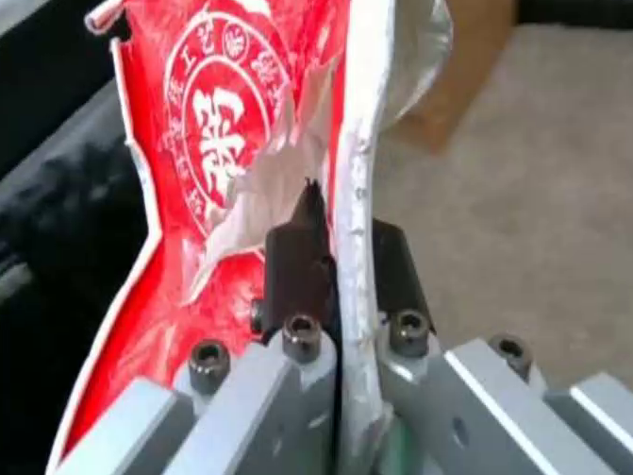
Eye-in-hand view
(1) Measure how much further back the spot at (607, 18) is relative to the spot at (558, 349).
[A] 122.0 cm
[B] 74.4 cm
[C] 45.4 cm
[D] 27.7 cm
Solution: D
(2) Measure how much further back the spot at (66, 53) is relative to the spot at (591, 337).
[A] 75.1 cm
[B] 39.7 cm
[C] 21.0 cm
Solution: C
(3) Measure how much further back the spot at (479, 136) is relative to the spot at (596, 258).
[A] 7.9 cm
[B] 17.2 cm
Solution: B
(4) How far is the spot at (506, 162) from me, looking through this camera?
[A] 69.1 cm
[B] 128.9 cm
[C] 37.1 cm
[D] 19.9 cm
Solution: A
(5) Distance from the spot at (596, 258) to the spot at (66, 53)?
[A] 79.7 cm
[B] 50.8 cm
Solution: A
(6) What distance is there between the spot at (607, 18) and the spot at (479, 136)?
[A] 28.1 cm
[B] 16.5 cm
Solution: A
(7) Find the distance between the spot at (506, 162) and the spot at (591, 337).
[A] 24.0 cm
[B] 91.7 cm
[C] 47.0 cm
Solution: A
